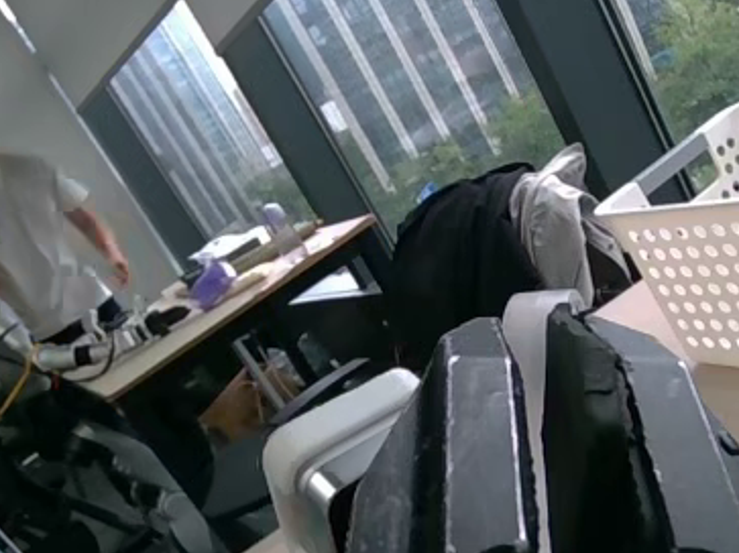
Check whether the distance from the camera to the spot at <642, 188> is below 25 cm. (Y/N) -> N
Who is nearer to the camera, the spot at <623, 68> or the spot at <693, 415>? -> The spot at <693, 415> is closer to the camera.
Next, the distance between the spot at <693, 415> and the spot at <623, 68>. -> About 150.0 cm.
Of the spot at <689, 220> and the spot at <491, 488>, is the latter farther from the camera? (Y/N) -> N
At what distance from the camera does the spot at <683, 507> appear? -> It's 6.1 cm away.
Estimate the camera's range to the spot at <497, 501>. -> Estimated at 6.2 cm.
